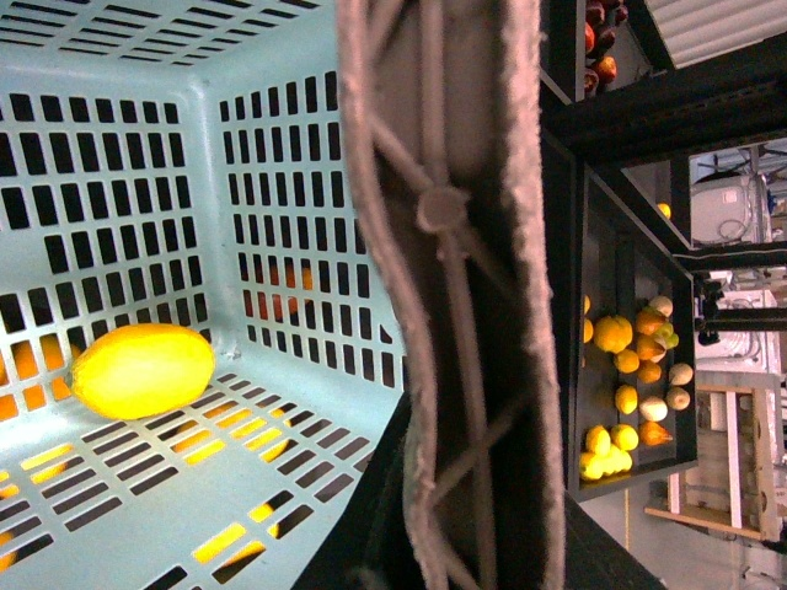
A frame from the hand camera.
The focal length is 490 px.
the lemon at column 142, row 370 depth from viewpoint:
10.9 in
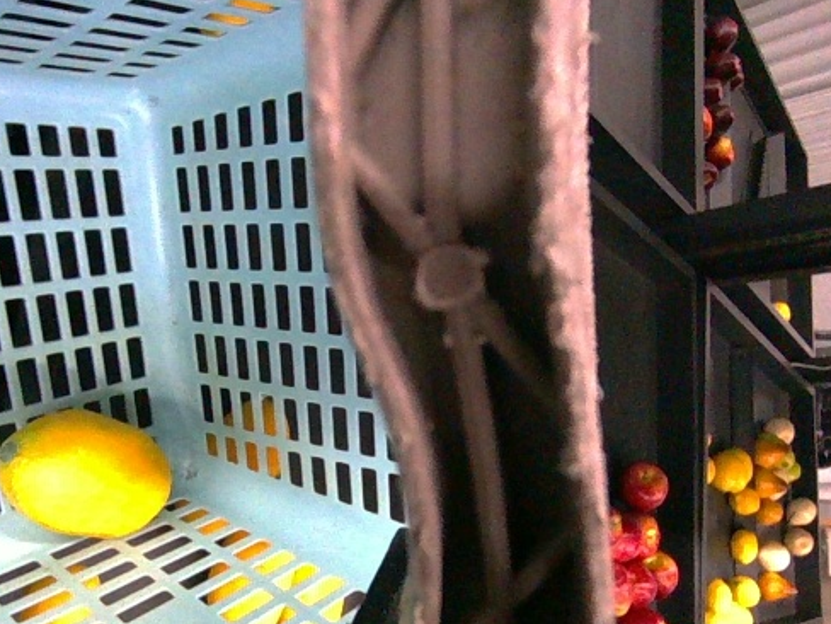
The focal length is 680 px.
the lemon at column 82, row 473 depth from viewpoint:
11.3 in
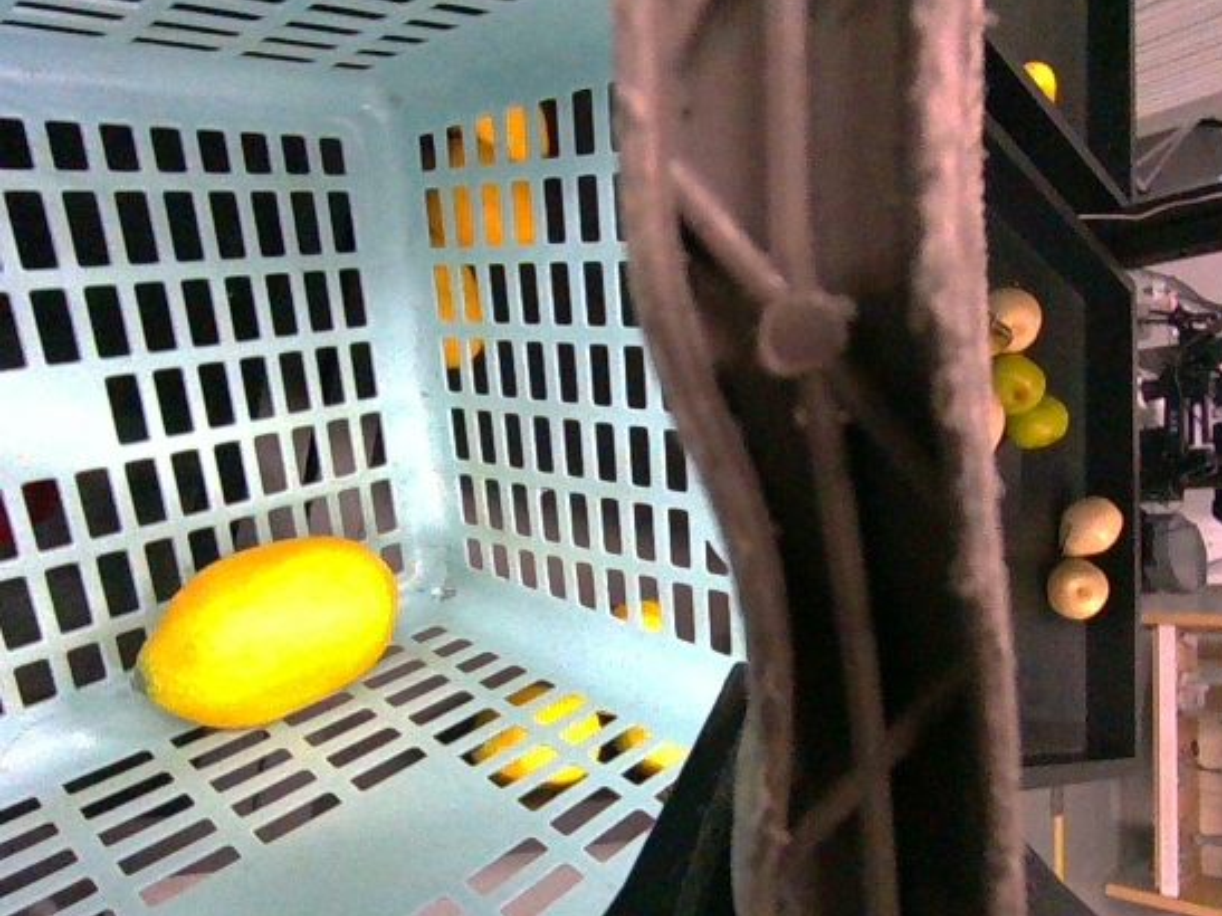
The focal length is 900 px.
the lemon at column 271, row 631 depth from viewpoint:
11.1 in
